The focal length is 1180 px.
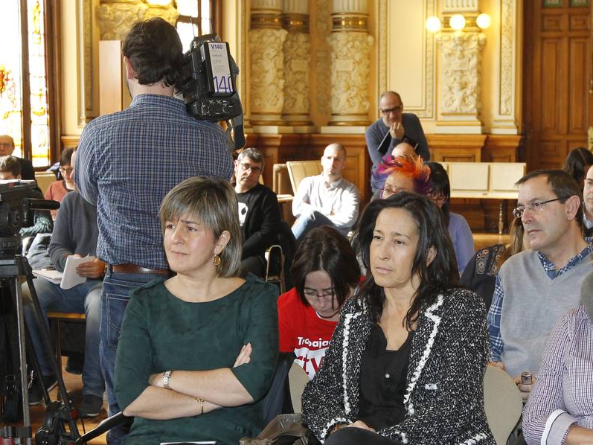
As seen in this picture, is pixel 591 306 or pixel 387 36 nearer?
pixel 591 306

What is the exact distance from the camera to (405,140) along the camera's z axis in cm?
896

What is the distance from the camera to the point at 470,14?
14642 millimetres

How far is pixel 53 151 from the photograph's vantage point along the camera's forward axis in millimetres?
10501

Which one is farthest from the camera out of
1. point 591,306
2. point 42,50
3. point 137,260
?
point 42,50

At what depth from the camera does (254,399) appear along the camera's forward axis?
3.06 m

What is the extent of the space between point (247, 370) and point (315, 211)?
14.4 ft

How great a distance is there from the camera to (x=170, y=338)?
3145mm

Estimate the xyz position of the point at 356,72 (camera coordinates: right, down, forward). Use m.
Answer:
(0.76, -1.89, 14.97)

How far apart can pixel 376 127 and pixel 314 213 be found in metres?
1.95

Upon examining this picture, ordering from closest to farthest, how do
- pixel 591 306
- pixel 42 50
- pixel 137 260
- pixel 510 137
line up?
1. pixel 591 306
2. pixel 137 260
3. pixel 42 50
4. pixel 510 137

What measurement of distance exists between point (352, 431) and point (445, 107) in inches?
482

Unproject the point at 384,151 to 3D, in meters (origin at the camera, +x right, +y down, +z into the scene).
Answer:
(0.68, -0.55, 9.18)

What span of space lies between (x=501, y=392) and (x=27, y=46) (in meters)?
7.81

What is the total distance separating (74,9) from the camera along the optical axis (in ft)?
34.2

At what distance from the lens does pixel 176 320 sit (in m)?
3.17

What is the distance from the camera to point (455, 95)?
48.3 feet

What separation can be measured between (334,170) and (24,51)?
3.70 metres

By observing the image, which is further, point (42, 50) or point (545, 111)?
point (545, 111)

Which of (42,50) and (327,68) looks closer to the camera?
(42,50)

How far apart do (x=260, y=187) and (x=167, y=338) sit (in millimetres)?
3705

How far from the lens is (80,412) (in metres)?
5.59

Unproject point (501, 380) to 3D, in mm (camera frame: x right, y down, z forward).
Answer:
(554, 428, 3186)
